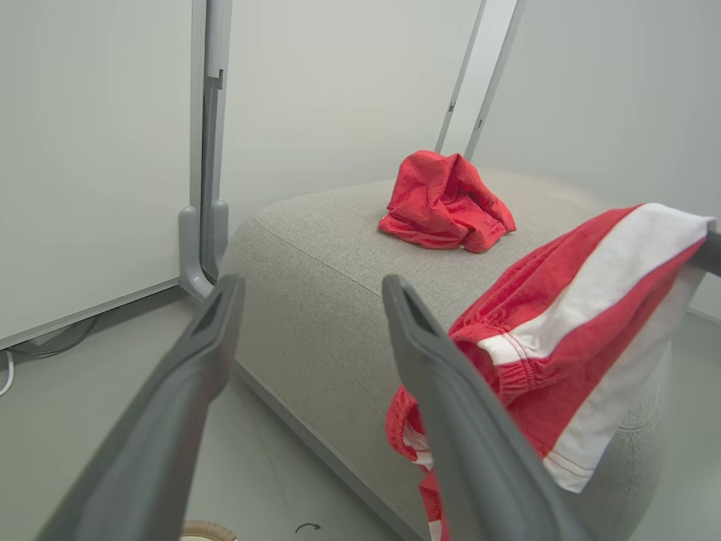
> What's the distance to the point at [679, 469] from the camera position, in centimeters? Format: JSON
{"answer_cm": 73.6}
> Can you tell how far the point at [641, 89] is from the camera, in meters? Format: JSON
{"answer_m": 1.134}
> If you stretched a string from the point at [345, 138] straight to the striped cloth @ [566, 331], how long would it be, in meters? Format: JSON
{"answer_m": 0.938}
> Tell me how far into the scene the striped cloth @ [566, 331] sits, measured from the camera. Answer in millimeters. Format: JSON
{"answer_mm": 191}
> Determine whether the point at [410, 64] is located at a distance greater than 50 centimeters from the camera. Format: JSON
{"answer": true}
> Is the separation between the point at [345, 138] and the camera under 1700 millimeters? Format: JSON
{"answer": true}
